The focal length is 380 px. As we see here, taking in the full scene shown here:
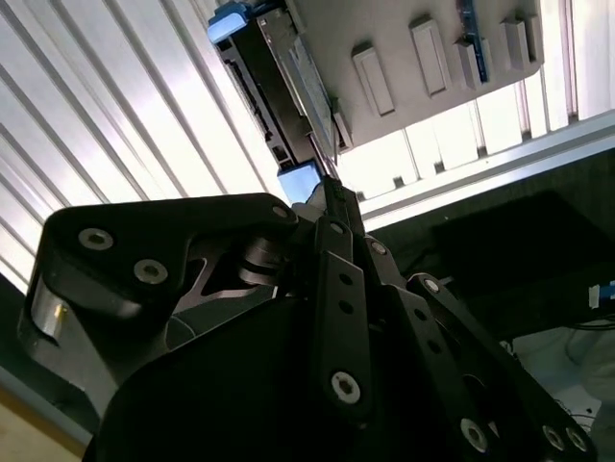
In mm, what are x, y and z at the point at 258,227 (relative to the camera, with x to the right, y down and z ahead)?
(-13, 0, 109)

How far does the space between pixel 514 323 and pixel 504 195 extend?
417 mm

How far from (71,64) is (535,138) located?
1.339 feet

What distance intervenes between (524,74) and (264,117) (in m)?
0.240

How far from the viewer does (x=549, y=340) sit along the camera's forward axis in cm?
140.7

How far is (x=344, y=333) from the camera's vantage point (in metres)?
0.078

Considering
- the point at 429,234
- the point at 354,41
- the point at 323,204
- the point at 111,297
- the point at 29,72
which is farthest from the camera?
the point at 429,234

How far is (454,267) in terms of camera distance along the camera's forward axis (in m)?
1.186

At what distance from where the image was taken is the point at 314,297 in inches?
3.45

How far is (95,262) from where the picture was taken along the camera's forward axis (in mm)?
73

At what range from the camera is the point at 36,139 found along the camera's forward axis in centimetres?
35.1

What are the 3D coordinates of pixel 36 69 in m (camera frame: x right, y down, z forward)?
(-0.228, -0.134, 0.318)

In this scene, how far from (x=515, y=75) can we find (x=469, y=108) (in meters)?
0.041

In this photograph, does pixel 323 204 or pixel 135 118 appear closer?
pixel 323 204

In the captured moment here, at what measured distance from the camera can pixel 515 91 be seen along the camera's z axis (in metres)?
0.317

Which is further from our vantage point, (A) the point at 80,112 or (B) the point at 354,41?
(A) the point at 80,112

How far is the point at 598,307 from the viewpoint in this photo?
103.8cm
